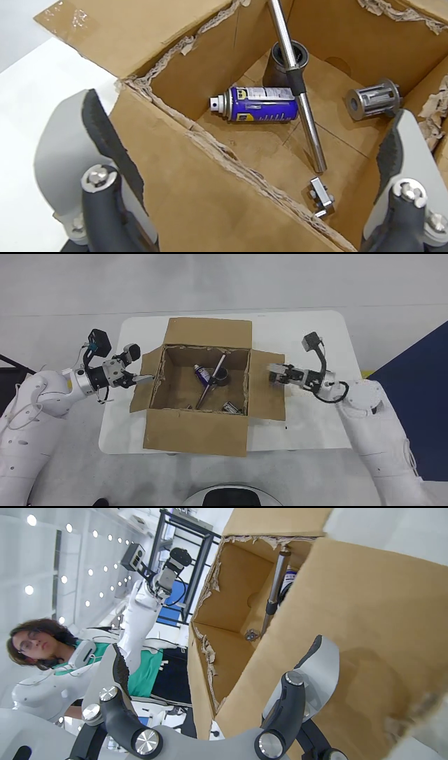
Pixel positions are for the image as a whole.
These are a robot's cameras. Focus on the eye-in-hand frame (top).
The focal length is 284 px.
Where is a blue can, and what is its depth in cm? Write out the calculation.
Pixel: (256, 103)
Edges: (209, 104), (297, 104)
Size in pixels = 297 - 209 = 88 px
Physical size ≈ 11.2 cm
Distance from the camera = focal length * physical size / size in pixels = 284 * 11.2 / 88 = 36.1 cm
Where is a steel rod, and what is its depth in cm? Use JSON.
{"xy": [296, 82], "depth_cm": 35.2}
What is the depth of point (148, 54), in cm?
22.5
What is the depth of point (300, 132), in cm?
39.3
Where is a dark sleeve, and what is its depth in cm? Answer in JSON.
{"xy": [279, 66], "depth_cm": 36.2}
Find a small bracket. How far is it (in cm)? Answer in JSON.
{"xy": [319, 196], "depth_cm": 32.4}
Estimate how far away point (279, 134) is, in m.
0.38
